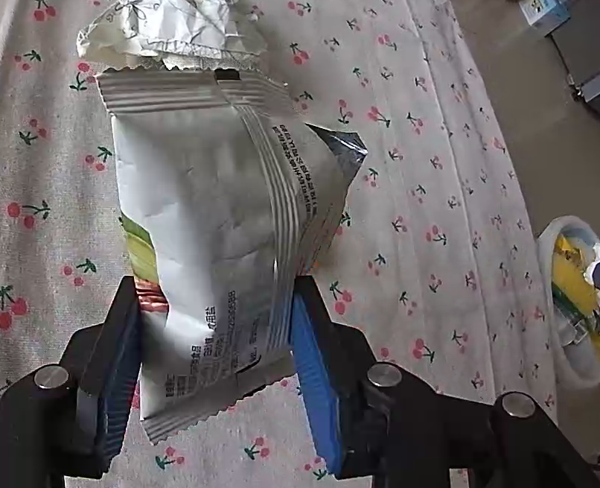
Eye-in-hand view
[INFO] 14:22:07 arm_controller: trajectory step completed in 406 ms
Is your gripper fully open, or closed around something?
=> Closed around something
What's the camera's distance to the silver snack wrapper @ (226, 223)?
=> 9.5 centimeters.
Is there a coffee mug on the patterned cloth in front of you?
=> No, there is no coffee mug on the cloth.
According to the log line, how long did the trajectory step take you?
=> 406 ms
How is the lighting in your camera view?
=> The scene is lit by soft, slightly dim light, but things are still easy to make out.
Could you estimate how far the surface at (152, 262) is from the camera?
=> 9.7 centimeters.
